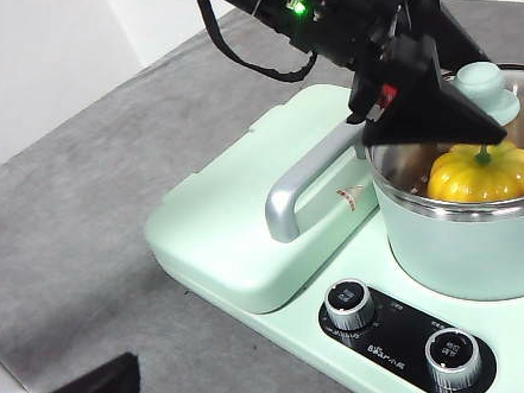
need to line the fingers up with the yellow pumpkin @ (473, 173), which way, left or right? right
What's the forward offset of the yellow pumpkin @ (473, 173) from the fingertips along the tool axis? 27.8 centimetres
